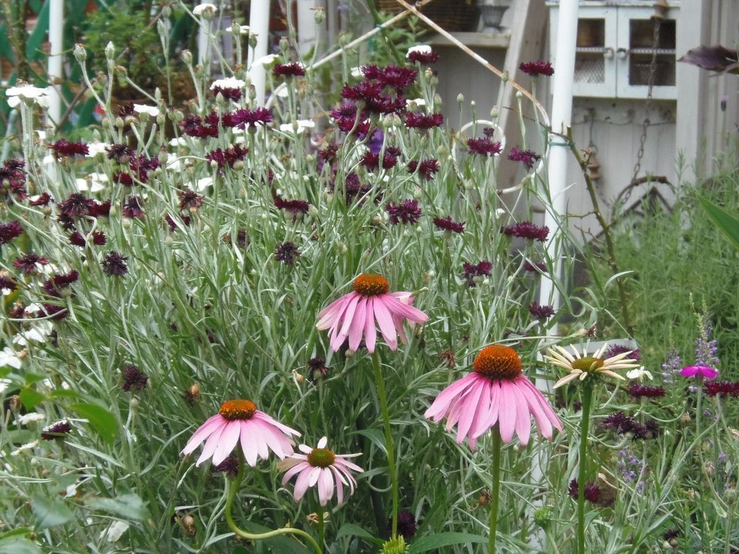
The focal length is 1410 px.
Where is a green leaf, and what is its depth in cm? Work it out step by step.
Location: (122, 506)
Opposite edges: (87, 501), (148, 509)
Span in pixels = sqrt((148 - 87)^2 + (509 - 501)^2) = 62 px
True span ≈ 4.4 cm
Distance from the camera = focal length * true span / span in pixels = 1410 * 4.4 / 62 = 100.1 cm
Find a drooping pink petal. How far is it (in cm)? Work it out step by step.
Location: (506, 413)
Opposite edges: (504, 380), (507, 442)
Span in pixels = sqrt((507 - 504)^2 + (442 - 380)^2) = 62 px
True span ≈ 5.1 cm
Distance from the camera = focal length * true span / span in pixels = 1410 * 5.1 / 62 = 116.0 cm
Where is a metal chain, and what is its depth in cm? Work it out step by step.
Location: (649, 96)
Opposite edges: (632, 182), (659, 18)
Span in pixels = sqrt((659 - 632)^2 + (182 - 18)^2) = 166 px
True span ≈ 38.6 cm
Distance from the camera = focal length * true span / span in pixels = 1410 * 38.6 / 166 = 327.9 cm
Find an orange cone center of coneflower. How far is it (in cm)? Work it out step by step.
Location: (498, 362)
Opposite edges: (474, 359), (522, 365)
Span in pixels = sqrt((522 - 474)^2 + (365 - 359)^2) = 48 px
True span ≈ 4.0 cm
Distance from the camera = focal length * true span / span in pixels = 1410 * 4.0 / 48 = 117.5 cm
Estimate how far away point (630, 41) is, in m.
3.329
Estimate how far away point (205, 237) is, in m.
1.582
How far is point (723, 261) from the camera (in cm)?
236.7
